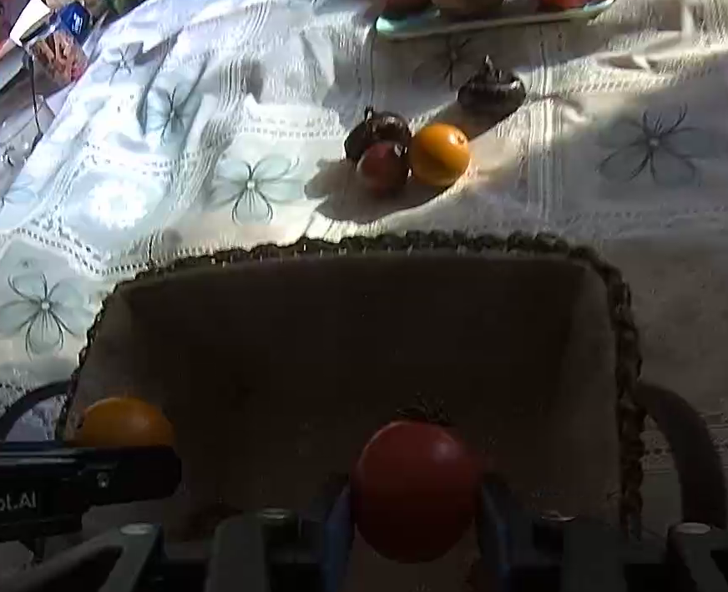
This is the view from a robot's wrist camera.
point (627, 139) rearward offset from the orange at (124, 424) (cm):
13.1
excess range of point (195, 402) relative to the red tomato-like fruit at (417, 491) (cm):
19.2
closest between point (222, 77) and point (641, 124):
point (641, 124)
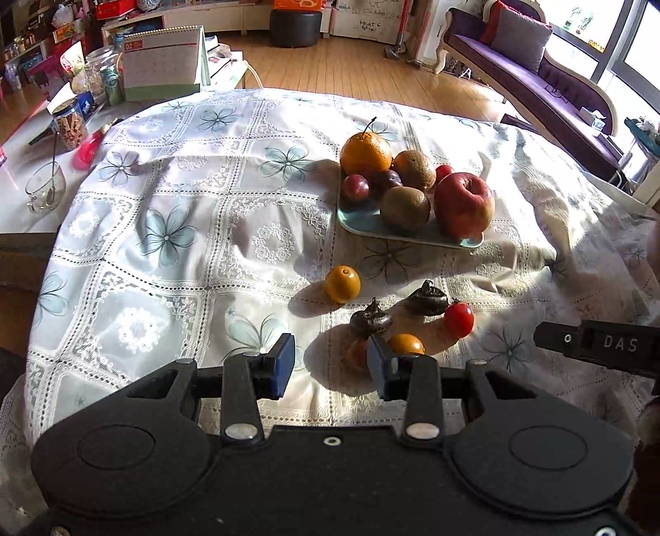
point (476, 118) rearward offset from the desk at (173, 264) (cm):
127.9
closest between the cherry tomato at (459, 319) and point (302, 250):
cherry tomato at (459, 319)
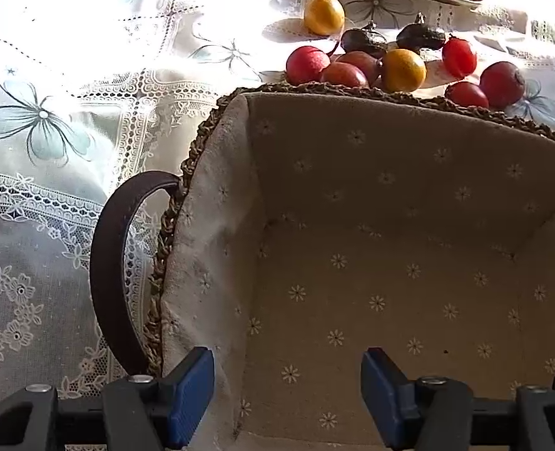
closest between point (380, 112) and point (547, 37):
point (380, 112)
